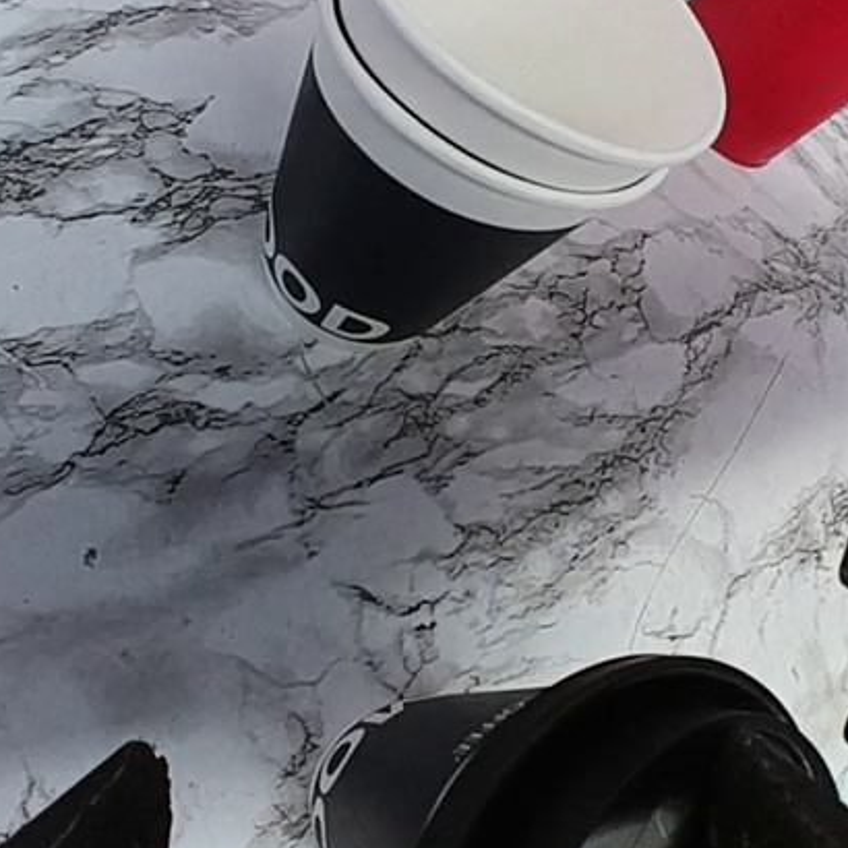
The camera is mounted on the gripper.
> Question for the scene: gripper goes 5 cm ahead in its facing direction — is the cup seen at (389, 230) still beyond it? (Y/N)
Y
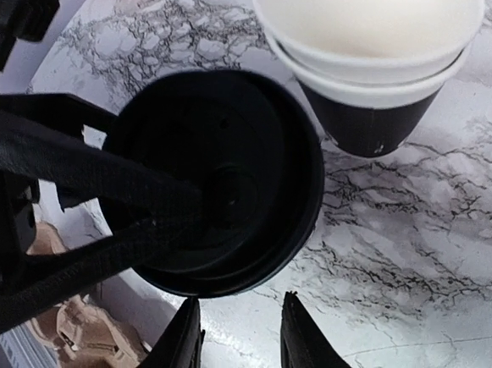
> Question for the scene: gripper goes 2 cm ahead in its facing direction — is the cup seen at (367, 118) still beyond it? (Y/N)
Y
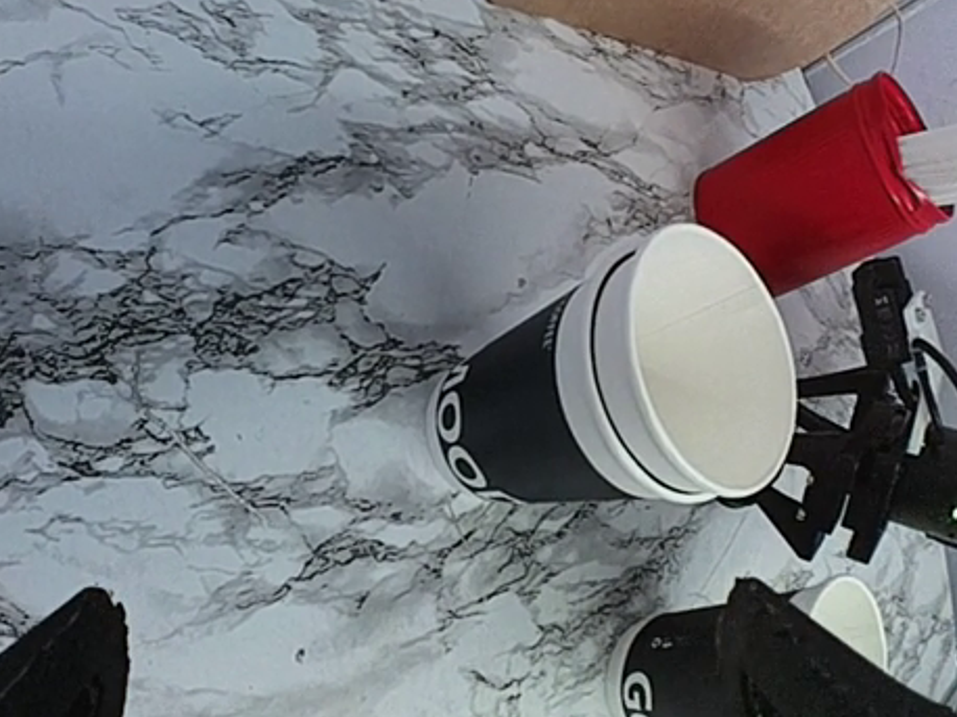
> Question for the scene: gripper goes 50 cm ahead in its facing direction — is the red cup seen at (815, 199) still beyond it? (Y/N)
N
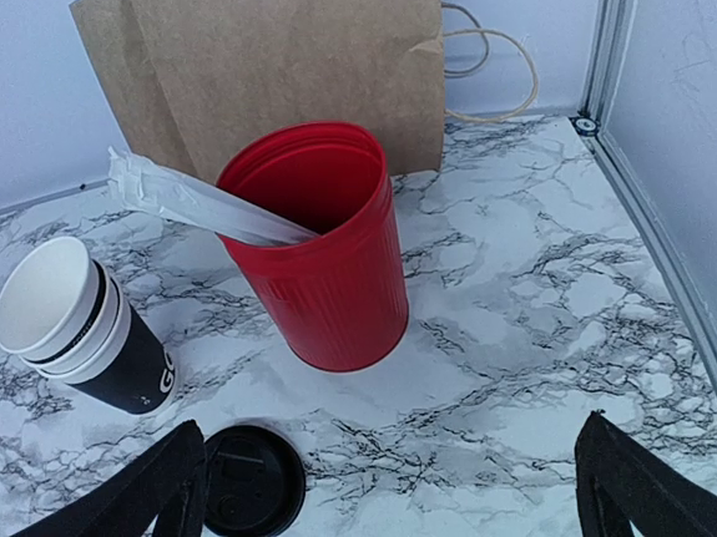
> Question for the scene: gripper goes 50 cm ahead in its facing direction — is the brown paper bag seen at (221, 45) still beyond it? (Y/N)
N
